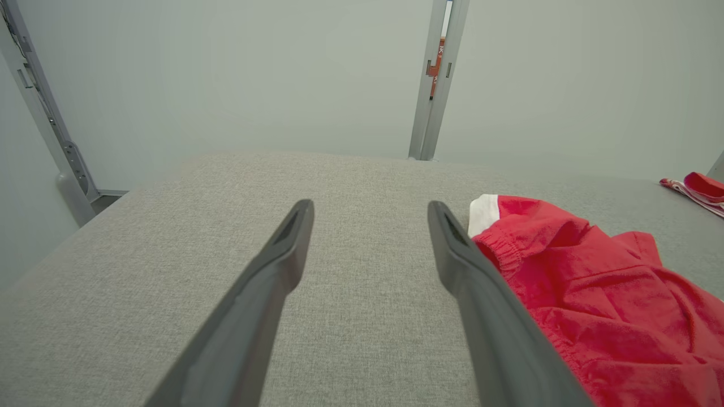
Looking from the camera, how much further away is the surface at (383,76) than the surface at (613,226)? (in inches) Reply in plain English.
It's 14.1 inches farther away.
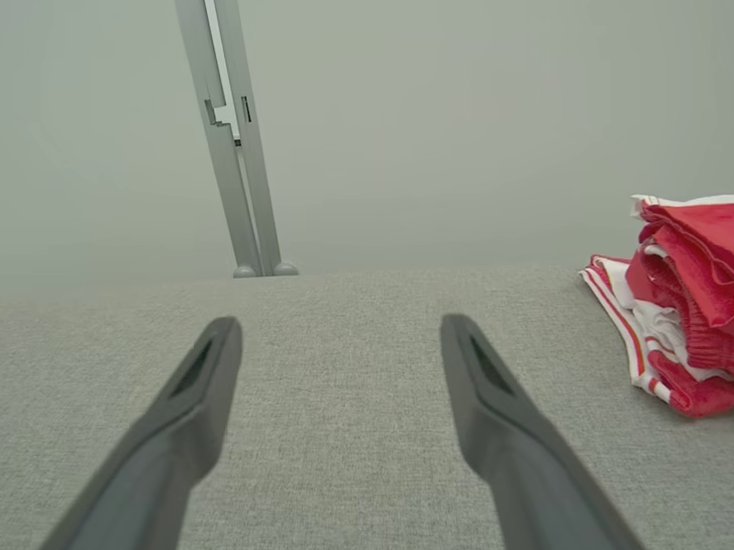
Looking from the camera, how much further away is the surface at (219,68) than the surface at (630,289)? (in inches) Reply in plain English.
It's 12.1 inches farther away.
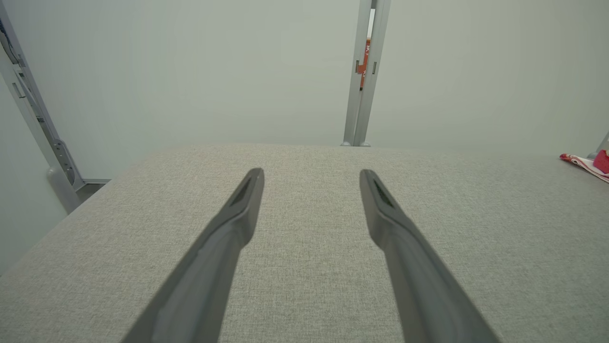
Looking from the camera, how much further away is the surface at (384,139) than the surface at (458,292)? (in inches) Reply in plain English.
It's 29.0 inches farther away.
